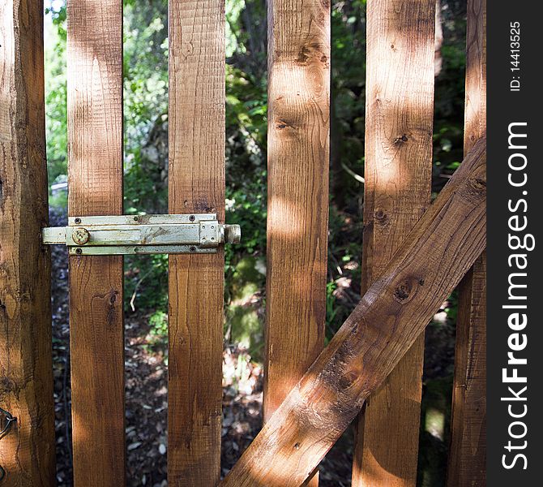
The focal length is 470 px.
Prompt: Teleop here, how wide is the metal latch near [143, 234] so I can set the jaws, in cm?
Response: 3.8 cm

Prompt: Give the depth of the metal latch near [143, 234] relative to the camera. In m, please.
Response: 0.472 m

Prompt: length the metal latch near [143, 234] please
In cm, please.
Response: 20.0 cm

